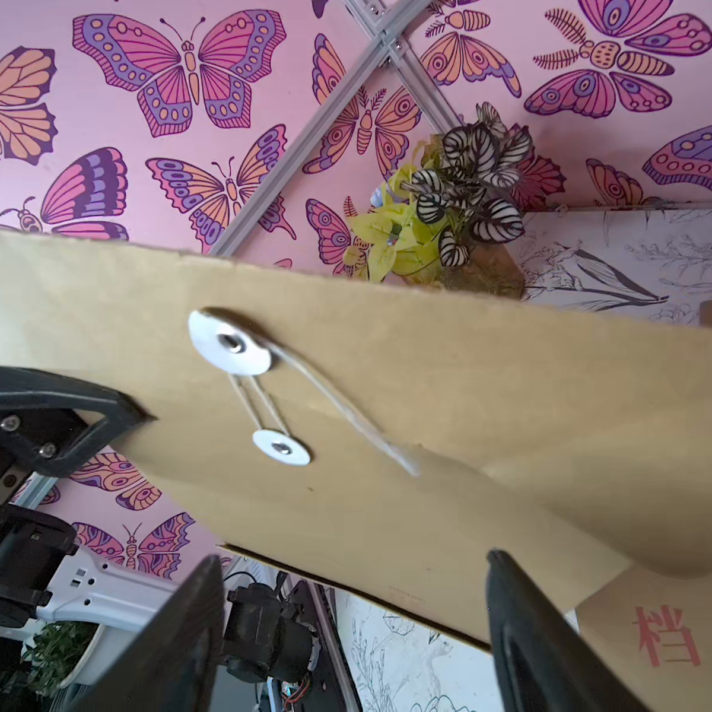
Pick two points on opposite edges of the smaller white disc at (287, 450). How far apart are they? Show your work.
True size ≈ 2.4 cm
Endpoints: (253, 435), (311, 460)
Size in the image = sqrt((311 - 253)^2 + (460 - 435)^2) = 63 px
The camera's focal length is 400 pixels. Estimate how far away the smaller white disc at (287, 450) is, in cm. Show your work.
Distance = focal length * true size / size in the image = 400 * 2.4 / 63 = 15.2 cm
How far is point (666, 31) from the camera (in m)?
0.41
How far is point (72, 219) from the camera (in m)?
0.61
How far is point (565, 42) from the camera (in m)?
0.49
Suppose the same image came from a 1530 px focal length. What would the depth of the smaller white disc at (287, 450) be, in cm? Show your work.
Distance = focal length * true size / size in the image = 1530 * 2.4 / 63 = 58.3 cm
